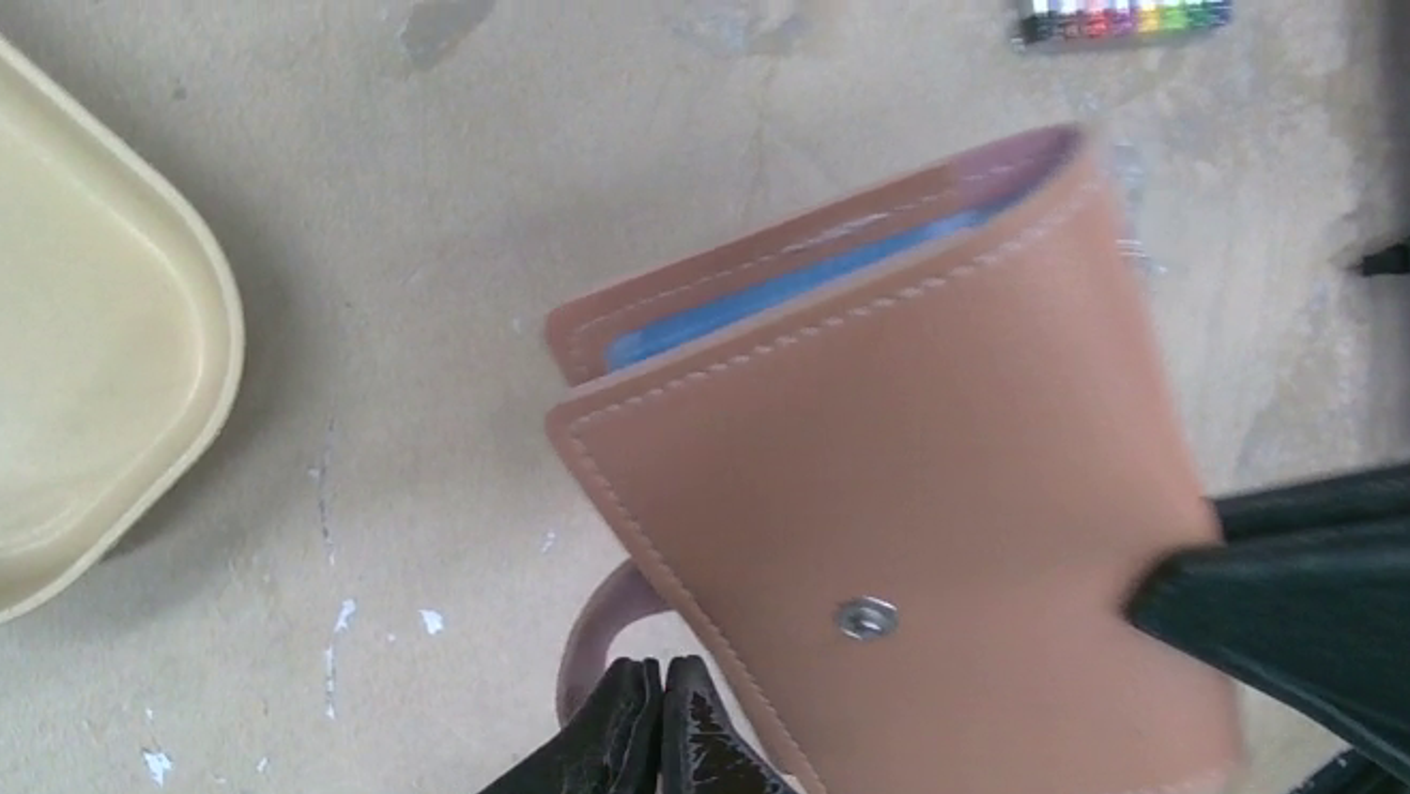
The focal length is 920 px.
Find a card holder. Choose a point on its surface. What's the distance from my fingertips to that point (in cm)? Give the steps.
Where the fingertips would meet: at (662, 678), depth: about 14.8 cm
Card holder: at (889, 480), depth: about 11.7 cm
Ahead = object depth - fingertip depth = 11.7 - 14.8 = -3.1 cm
Right of the fingertips: about 3.0 cm
Down from the fingertips: about -3.0 cm
Straight-line distance = sqrt(ahead^2 + right^2 + down^2) = sqrt((-3.1)^2 + 3.0^2 + (-3.0)^2) = 5.3 cm
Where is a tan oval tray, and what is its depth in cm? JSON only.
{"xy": [20, 322], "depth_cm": 19.6}
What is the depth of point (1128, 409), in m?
0.11
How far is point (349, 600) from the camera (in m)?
0.23
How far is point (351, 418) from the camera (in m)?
0.23
